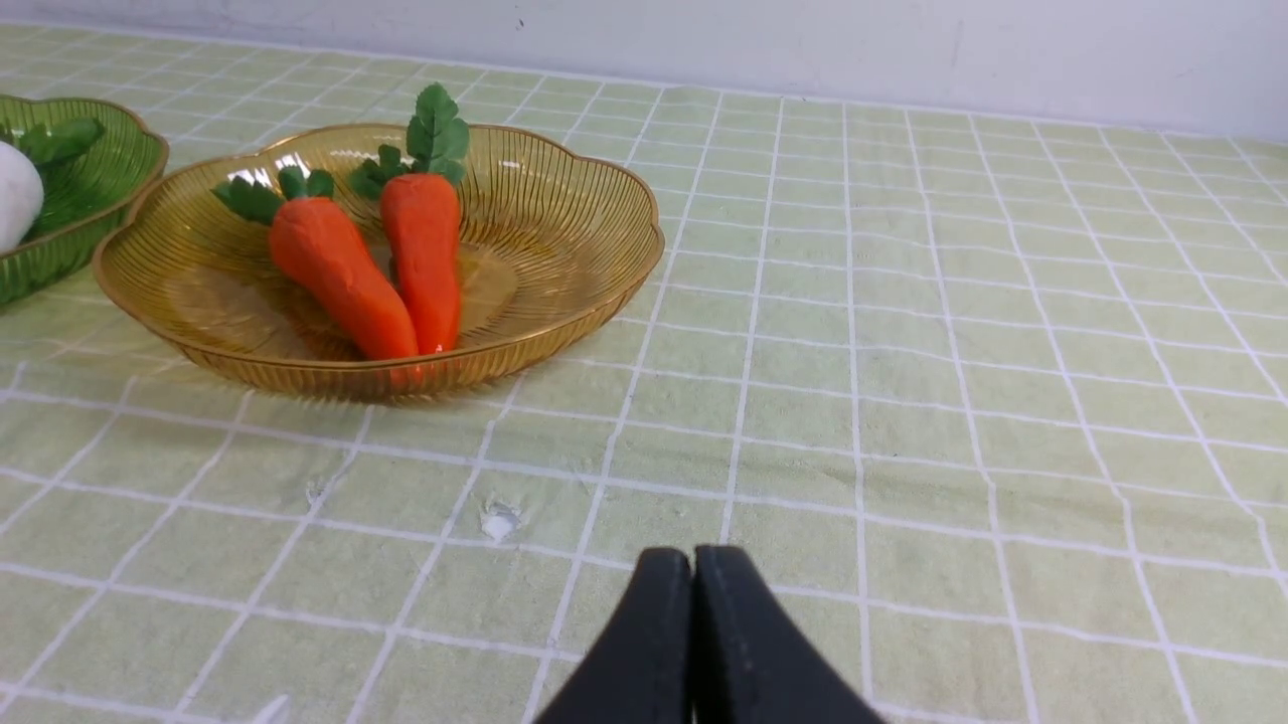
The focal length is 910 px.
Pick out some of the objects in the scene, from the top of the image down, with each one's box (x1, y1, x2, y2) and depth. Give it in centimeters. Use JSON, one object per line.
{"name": "orange toy carrot", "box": [350, 83, 469, 355], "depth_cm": 44.9}
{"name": "green plastic bowl", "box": [0, 95, 169, 305], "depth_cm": 49.4}
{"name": "white toy vegetable", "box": [0, 119, 105, 253], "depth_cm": 46.3}
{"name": "amber plastic bowl", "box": [93, 125, 665, 401], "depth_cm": 48.7}
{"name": "orange toy carrot", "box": [212, 166, 418, 360], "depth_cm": 41.2}

